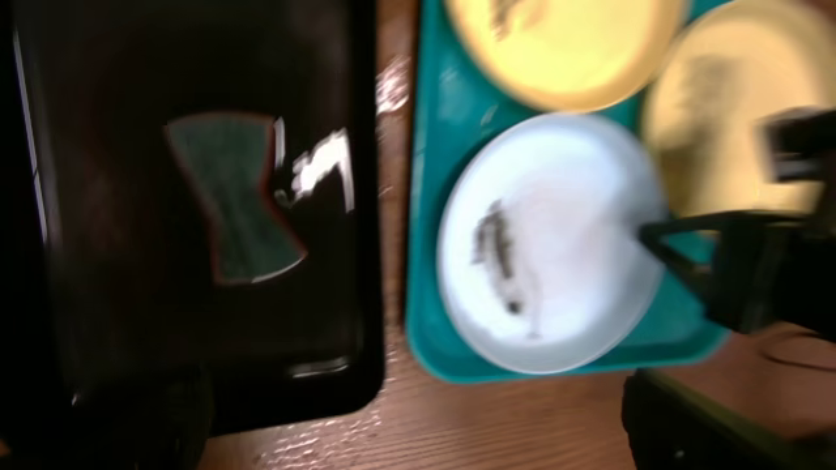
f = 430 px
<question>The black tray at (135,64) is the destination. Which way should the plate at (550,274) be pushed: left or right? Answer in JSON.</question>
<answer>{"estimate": "left"}</answer>
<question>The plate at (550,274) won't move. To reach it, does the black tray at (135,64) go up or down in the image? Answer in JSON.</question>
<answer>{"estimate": "down"}</answer>
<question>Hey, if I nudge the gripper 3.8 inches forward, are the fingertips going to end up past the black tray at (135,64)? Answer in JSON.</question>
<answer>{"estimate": false}</answer>
